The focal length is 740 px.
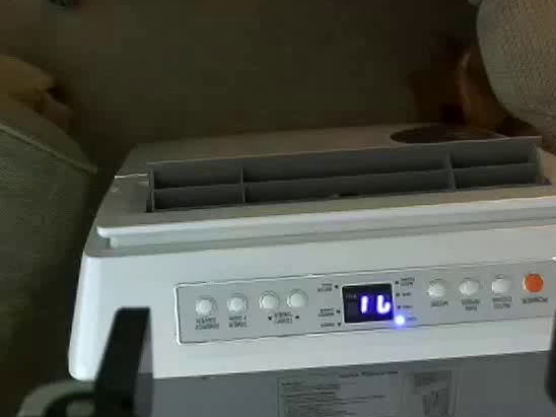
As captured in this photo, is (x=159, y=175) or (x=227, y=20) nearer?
(x=159, y=175)

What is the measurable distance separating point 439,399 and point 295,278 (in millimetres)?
165

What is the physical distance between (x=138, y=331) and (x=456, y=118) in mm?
1073

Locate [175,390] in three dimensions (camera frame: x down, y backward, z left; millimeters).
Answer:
(150, -603, 85)

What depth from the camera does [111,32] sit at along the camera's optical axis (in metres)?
1.352

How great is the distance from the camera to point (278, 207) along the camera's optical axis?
2.019ft

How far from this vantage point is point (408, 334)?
1.978ft

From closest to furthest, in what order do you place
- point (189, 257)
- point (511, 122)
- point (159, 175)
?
point (189, 257)
point (159, 175)
point (511, 122)

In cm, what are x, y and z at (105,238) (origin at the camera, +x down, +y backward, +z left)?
(2.6, -61.6, 14.6)

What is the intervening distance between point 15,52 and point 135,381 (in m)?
1.333

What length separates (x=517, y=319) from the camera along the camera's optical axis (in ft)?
2.003

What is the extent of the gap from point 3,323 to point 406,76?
909 mm

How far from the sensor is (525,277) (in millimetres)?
612

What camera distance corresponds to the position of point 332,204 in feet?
2.022

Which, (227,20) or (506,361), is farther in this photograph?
(227,20)

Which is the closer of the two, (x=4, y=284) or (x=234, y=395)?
(x=234, y=395)

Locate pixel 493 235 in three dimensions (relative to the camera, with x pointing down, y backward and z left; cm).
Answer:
(2.2, -61.1, -17.1)

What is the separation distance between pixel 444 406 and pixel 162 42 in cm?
93.3

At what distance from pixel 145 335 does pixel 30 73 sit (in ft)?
3.941

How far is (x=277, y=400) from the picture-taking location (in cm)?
62.1

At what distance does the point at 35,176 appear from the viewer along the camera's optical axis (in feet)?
2.311

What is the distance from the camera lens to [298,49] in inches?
54.45

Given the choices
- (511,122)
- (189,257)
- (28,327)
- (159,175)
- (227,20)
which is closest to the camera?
(189,257)
